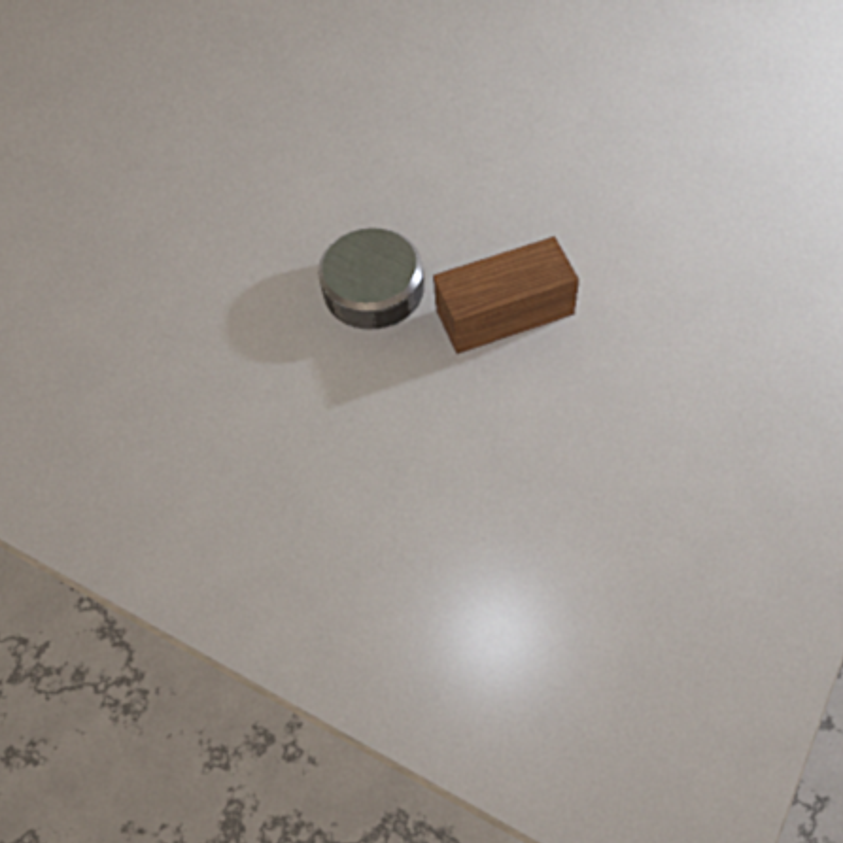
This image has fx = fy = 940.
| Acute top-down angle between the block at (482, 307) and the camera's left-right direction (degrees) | 20 degrees |
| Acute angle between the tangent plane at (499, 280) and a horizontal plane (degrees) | 0 degrees |
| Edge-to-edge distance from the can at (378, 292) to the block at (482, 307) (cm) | 1.3 cm |
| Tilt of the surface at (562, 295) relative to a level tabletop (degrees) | 89 degrees |
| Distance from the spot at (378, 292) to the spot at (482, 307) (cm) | 8.7 cm |
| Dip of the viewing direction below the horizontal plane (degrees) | 60 degrees |
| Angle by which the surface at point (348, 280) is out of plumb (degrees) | 90 degrees |
